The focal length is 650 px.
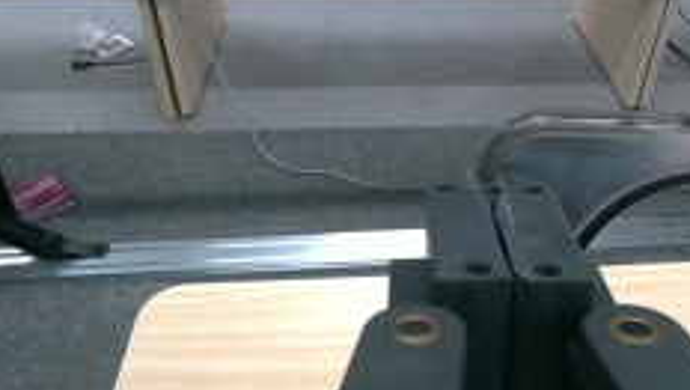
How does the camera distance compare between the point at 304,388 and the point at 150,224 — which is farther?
the point at 150,224

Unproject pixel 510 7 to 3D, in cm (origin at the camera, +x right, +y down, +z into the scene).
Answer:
(57.0, -64.6, 216.0)

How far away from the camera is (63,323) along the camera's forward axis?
3.957ft

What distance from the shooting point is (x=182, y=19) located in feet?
5.328

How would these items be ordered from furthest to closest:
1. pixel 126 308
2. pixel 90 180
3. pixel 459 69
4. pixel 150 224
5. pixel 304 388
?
1. pixel 459 69
2. pixel 90 180
3. pixel 150 224
4. pixel 126 308
5. pixel 304 388

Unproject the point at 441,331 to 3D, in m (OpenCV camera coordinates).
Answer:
(0.011, 0.015, 0.070)

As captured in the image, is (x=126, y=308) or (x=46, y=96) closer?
(x=126, y=308)

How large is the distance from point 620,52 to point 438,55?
527 millimetres

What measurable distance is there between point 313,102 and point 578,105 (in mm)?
713

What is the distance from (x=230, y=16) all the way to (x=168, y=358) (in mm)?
1914

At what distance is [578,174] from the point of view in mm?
123

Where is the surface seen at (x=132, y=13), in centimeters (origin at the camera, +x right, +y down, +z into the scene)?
(-67.1, -58.1, 215.4)

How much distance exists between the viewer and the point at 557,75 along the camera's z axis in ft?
5.933

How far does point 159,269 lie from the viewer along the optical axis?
50.21 inches

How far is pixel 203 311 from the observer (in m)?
0.386

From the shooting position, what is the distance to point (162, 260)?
1.291 meters

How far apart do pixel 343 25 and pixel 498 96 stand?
615 millimetres

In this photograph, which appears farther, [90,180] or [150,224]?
[90,180]

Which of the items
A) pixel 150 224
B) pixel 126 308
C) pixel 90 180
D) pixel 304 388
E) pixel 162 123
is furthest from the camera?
pixel 162 123

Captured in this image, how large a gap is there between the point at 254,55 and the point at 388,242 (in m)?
0.903

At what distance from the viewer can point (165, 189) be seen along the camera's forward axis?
1484 mm

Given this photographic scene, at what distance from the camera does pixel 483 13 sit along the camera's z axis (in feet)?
6.971

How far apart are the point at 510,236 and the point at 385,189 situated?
53.74 inches
